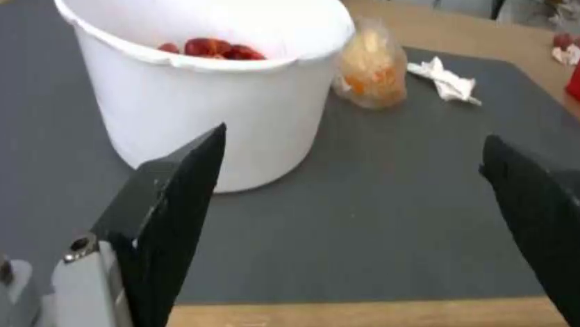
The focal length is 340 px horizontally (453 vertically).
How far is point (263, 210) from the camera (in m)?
0.259
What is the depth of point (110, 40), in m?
0.191
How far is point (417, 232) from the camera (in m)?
0.273
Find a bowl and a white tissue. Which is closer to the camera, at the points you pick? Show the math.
Bowl: at (127, 3), depth ≈ 31.2 cm
White tissue: at (451, 86), depth ≈ 44.5 cm
Compare the depths: 31.2 < 44.5
Closer to the camera: bowl
